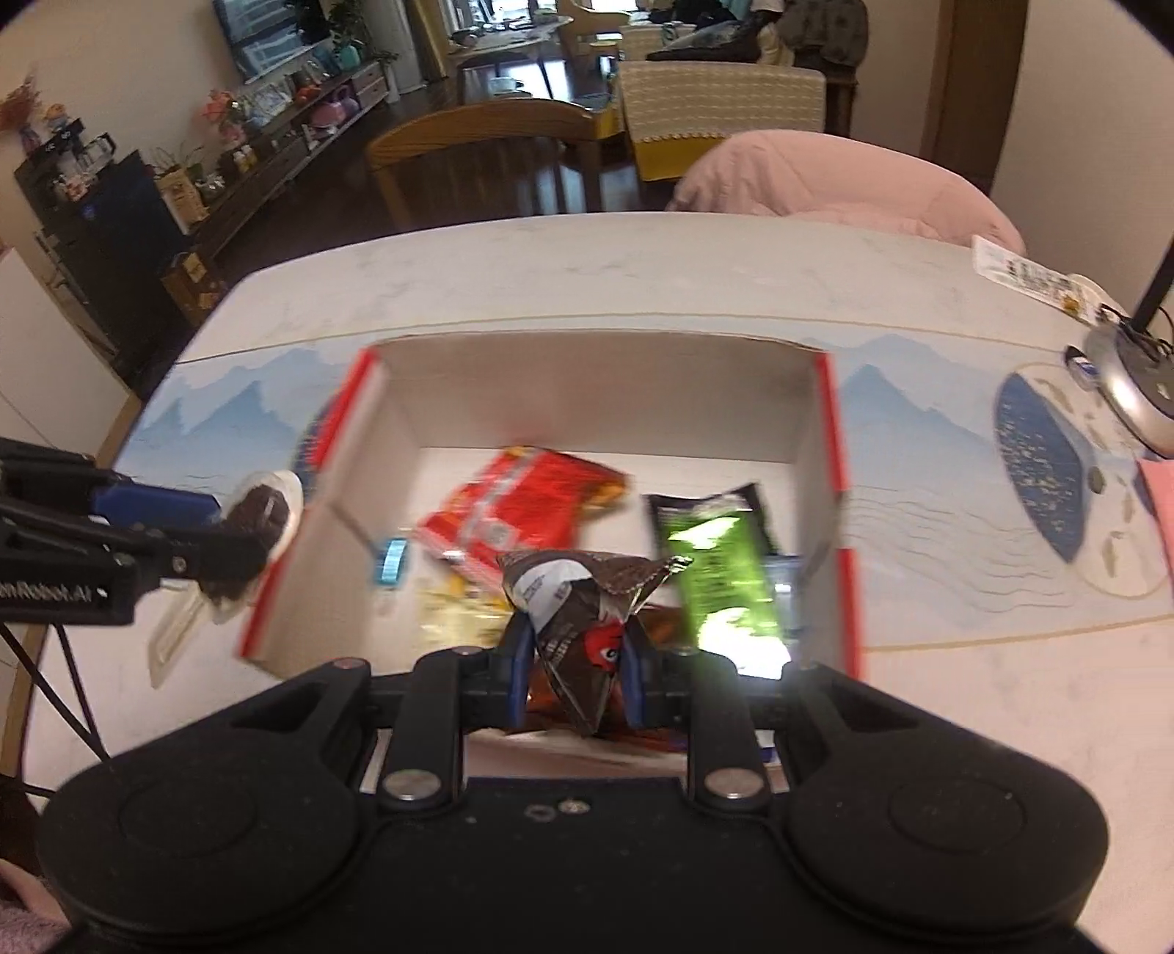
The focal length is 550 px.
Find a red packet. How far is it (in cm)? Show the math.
Pixel: (514, 507)
Edge pixels: (455, 566), (584, 459)
Size in pixels = sqrt((584 - 455)^2 + (566 - 459)^2) = 168 px
Physical size: about 10.4 cm
Distance = focal length * physical size / size in pixels = 550 * 10.4 / 168 = 34.0 cm
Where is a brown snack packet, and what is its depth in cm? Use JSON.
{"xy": [580, 610], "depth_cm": 13.7}
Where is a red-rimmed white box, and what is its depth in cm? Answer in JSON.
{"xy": [602, 390], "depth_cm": 33.4}
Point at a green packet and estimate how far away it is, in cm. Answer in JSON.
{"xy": [720, 566], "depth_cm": 27.6}
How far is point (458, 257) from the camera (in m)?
0.554
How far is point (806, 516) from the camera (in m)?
0.302
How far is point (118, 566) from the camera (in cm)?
11.1
